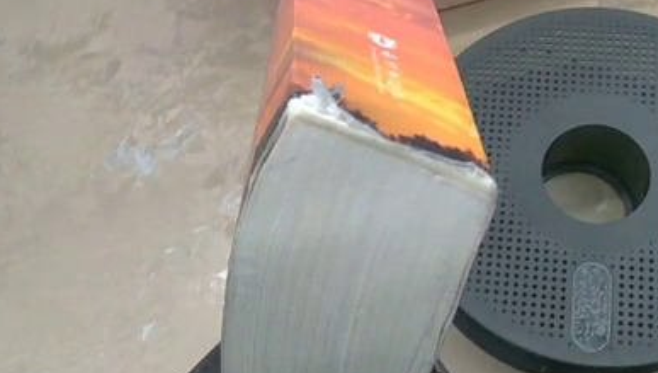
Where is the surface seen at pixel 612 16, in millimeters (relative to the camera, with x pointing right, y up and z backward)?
(158, 95, -404)

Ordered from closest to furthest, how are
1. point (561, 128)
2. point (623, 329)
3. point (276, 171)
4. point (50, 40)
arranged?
1. point (276, 171)
2. point (623, 329)
3. point (561, 128)
4. point (50, 40)

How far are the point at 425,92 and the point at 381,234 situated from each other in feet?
0.070

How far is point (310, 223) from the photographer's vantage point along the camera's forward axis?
0.282 feet

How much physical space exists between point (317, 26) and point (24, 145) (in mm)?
462

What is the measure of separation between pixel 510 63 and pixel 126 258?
0.264 meters

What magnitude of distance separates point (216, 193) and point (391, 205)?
15.86 inches

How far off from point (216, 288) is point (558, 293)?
0.684ft

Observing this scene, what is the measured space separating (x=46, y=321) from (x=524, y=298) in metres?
0.296

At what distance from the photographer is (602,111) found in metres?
0.385

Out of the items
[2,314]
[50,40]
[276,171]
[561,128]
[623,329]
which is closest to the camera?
[276,171]

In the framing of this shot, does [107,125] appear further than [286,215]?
Yes

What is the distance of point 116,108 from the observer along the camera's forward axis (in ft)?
1.699

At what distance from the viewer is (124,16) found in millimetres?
548

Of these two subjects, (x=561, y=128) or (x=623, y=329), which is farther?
(x=561, y=128)

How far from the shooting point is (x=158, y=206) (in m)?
0.483

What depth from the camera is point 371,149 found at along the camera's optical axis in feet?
0.269

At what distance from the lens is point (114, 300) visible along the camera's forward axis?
463mm

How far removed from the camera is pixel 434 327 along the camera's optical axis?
3.58 inches

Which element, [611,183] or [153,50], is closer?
[611,183]

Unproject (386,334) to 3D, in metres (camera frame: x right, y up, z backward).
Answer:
(0.007, -0.019, -0.092)

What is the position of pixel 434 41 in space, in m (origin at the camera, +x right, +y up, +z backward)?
(0.016, 0.022, -0.113)

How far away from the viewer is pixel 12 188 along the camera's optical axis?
1.665 feet
